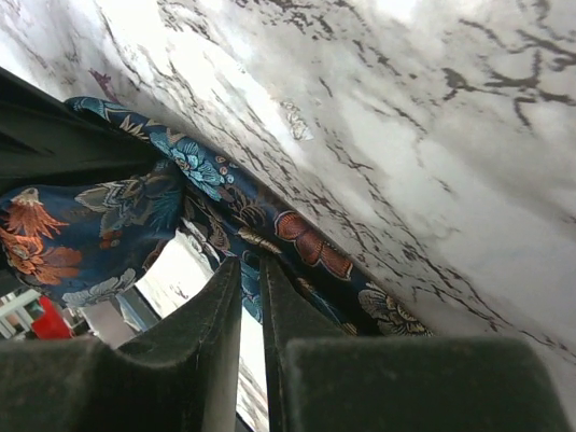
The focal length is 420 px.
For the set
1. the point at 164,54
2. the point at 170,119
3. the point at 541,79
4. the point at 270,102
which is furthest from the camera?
the point at 170,119

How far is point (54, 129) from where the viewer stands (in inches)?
5.90

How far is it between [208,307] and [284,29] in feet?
0.212

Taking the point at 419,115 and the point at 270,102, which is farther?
the point at 270,102

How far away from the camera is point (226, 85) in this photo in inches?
4.66

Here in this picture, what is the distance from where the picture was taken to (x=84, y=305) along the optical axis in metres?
0.155

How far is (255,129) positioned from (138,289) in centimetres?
28.8

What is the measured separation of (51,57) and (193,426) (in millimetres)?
214

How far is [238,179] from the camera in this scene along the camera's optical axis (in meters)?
0.134

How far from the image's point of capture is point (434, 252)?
9.8cm

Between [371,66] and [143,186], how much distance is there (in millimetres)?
91

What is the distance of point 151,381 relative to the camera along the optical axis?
43 mm

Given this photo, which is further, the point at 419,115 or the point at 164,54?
the point at 164,54

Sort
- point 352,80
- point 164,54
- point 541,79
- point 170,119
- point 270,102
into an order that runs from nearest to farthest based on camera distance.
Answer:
1. point 541,79
2. point 352,80
3. point 270,102
4. point 164,54
5. point 170,119

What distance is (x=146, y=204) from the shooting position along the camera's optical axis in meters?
0.145

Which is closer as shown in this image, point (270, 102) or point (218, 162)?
point (270, 102)

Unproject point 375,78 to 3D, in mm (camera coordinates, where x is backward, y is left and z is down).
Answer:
(-84, -17, -27)

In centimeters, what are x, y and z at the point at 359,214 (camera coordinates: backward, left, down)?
(-10.9, -1.8, 0.0)

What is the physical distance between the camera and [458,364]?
33 millimetres

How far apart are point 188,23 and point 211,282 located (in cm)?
7.2

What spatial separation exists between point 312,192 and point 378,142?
30mm

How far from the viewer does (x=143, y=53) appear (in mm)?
141

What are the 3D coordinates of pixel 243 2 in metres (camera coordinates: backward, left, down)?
(-0.097, 0.010, -0.050)
